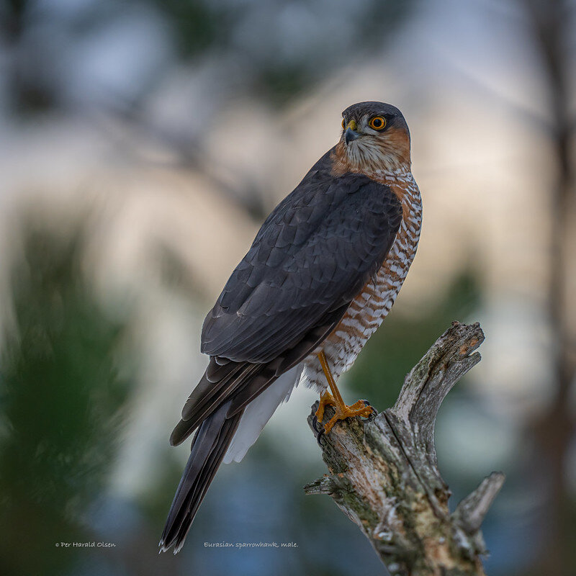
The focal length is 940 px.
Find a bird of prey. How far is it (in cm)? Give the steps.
Location: (304, 300)
Opposite edges: (160, 545), (405, 120)
Apparent span = sqrt((405 - 160)^2 + (545 - 120)^2) = 491 px
Actual span ≈ 27.5 cm
Depth = focal length * actual span / apparent span = 940 * 27.5 / 491 = 52.6 cm
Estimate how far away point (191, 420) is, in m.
0.483
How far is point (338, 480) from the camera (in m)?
0.474
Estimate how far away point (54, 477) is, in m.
0.528
